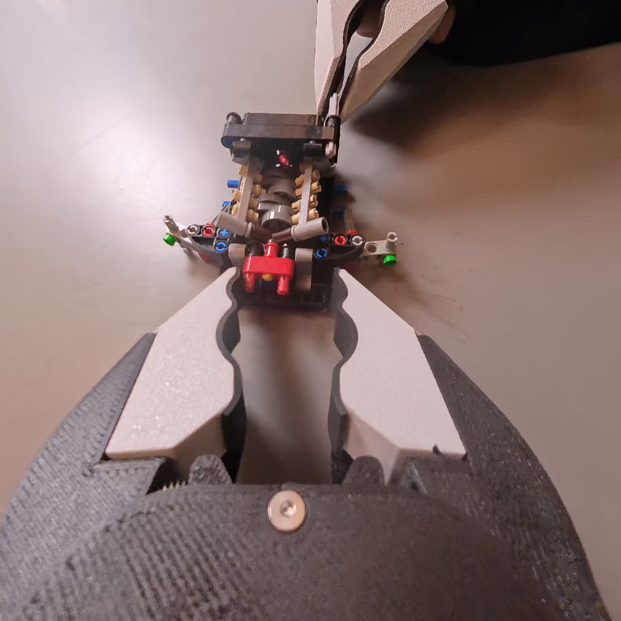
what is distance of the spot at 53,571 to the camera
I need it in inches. approx. 1.7 inches
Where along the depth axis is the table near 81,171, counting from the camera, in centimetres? approx. 19.1 centimetres
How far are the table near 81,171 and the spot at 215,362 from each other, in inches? approx. 7.8 inches
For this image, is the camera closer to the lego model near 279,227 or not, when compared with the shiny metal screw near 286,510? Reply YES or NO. NO
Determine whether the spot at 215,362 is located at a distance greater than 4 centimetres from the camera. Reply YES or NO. YES
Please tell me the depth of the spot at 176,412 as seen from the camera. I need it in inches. approx. 2.7 inches
